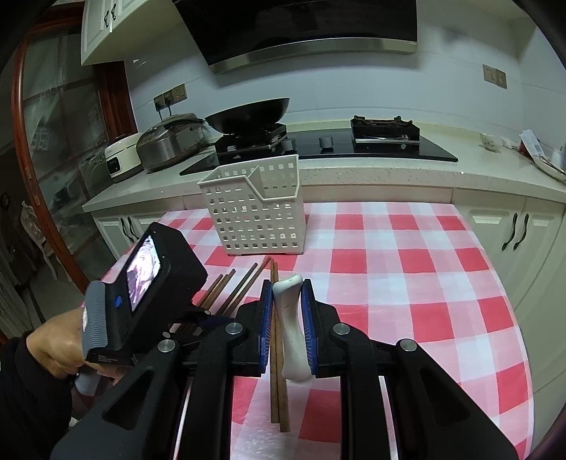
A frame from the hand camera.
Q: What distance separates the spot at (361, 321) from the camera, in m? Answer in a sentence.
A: The spot at (361, 321) sits about 0.239 m away.
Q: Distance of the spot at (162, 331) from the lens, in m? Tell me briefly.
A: Estimated at 0.126 m.
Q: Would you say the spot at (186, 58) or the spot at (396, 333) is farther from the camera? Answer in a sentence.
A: That's the spot at (186, 58).
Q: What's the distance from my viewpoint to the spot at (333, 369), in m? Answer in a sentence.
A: It's 0.066 m away.
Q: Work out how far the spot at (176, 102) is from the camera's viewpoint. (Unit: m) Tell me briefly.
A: Roughly 0.970 m.
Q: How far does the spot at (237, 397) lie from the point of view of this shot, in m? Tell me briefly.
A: Estimated at 0.181 m.
